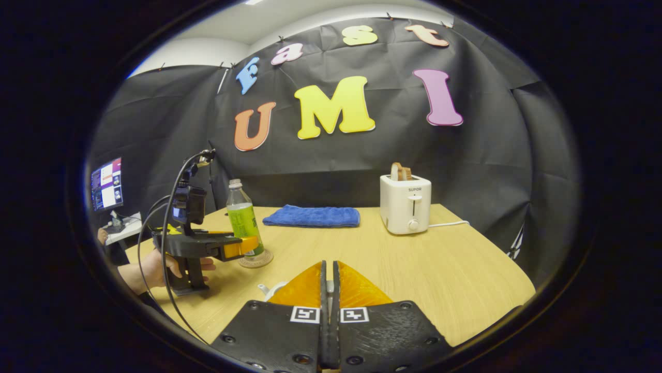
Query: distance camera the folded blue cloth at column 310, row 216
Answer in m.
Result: 0.596 m.
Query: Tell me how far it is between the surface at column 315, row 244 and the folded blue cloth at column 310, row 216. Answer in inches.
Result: 7.2 in.
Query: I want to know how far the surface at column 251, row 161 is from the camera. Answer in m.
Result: 0.809 m.
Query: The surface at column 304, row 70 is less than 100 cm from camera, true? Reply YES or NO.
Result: YES.
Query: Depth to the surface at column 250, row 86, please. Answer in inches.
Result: 30.3 in.
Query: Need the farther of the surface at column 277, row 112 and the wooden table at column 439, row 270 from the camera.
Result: The surface at column 277, row 112.
